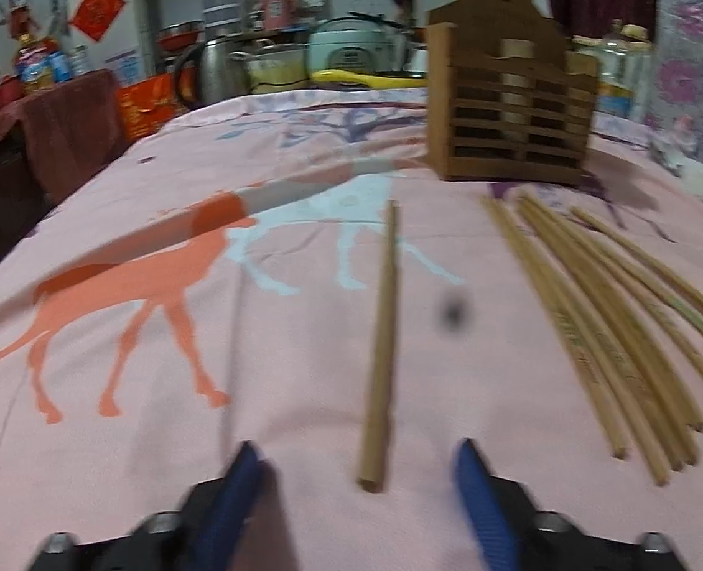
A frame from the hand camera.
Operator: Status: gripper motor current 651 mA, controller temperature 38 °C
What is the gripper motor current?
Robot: The gripper motor current is 651 mA.
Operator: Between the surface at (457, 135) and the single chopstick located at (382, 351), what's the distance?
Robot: around 21.2 centimeters
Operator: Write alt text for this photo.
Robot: Gripper jaws above a pink animal-print tablecloth with wooden sticks and a slatted wooden holder.
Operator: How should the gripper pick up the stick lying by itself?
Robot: Close the jaws gently across its narrow width near the middle, so it stays balanced and doesn't roll.
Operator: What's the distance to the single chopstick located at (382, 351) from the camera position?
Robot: around 15.5 centimeters
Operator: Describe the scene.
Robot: A gripper hovers over a table with a pink cloth printed with colorful animals. Thin wooden sticks lie on the cloth, with a slatted brown wooden holder behind them. Kitchen items, including a kettle and a pale green appliance, sit in the background.
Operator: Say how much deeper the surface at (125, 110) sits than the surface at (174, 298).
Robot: around 145.5 centimeters
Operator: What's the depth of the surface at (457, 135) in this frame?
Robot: around 28.6 centimeters
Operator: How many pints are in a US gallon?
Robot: 8 pints
